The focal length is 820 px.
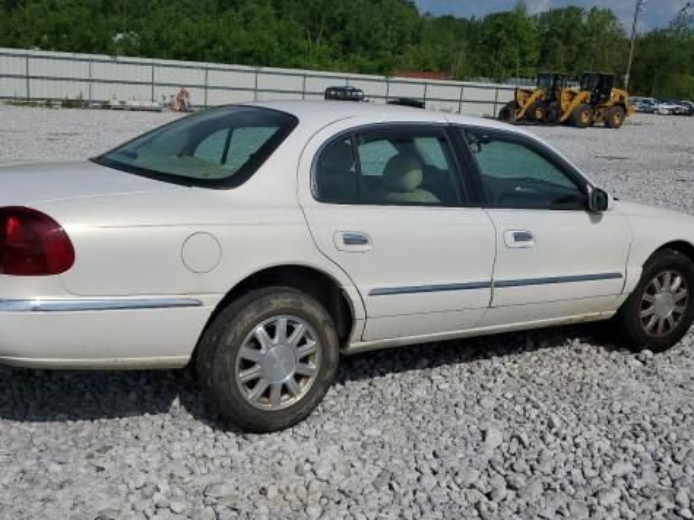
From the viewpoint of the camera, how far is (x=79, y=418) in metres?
3.97

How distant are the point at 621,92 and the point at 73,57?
21587mm

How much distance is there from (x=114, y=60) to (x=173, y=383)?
90.2 feet

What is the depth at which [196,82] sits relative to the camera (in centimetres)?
3138

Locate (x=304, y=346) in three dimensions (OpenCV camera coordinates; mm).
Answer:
(-204, 418, 3951)

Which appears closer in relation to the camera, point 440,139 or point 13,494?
point 13,494

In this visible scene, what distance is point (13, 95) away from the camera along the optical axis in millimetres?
28463

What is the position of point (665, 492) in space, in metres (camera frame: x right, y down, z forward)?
(1.44, 1.06, 3.78)

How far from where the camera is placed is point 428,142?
459 cm

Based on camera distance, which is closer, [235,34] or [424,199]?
[424,199]

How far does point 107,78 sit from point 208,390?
28.3 metres

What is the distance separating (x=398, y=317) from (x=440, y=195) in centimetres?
73

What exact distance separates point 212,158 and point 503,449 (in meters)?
2.06

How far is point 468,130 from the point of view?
186 inches

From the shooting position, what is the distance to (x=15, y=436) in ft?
12.3

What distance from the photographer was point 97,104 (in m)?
29.8

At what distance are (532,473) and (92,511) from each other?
1981 mm

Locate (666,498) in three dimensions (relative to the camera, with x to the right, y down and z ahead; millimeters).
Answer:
(1431, 1070, 3729)

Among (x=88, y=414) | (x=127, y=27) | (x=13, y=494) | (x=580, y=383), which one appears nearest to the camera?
(x=13, y=494)

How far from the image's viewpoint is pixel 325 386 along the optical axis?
13.3 ft

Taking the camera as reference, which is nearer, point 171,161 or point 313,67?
point 171,161

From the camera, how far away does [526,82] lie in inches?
2206

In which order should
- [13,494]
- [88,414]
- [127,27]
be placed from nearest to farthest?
[13,494] → [88,414] → [127,27]
